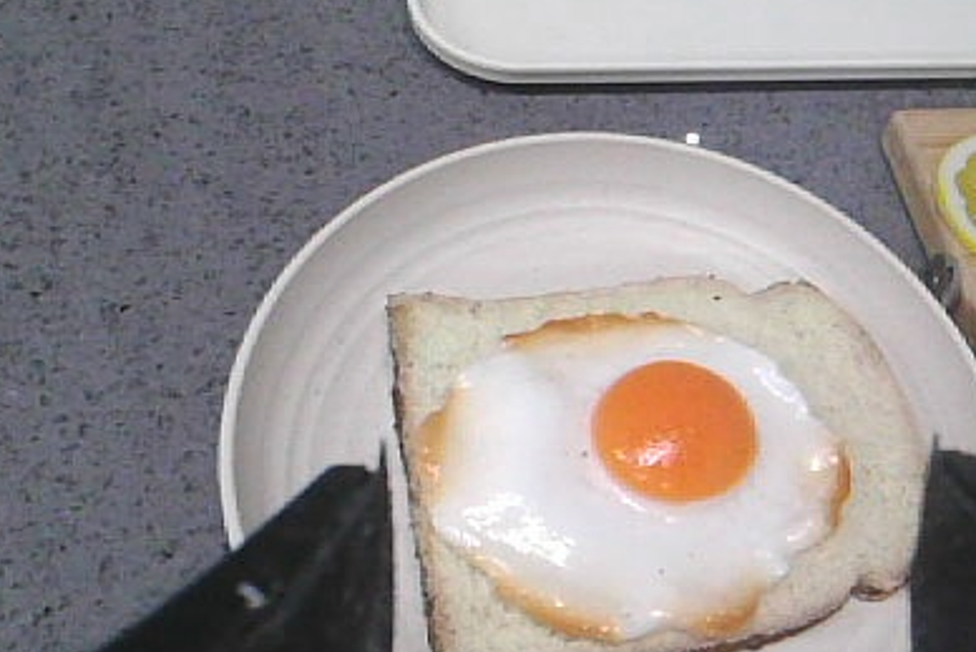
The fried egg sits 11.8 inches from the camera.
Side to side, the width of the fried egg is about 3.5 inches.
